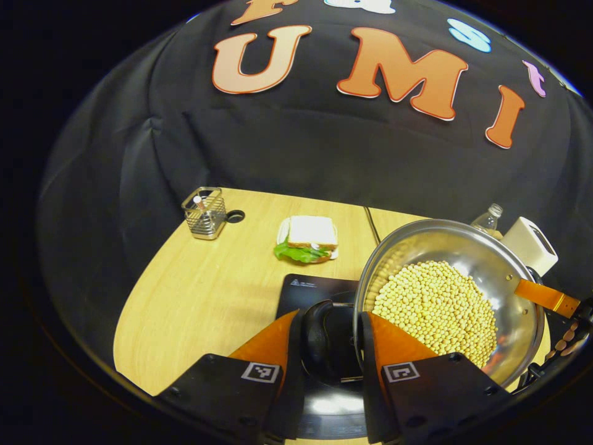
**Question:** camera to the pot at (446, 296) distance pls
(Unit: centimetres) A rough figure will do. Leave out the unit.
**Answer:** 15

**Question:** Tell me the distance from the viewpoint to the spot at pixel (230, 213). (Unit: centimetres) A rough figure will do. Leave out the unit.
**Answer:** 53

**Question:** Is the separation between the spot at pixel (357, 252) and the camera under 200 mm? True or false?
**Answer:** false

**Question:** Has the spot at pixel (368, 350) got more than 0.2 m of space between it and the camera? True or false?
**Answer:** false

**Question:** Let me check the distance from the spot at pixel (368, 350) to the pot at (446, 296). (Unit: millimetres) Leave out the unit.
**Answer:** 152

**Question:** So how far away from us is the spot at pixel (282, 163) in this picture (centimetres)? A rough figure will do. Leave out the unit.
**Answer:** 61

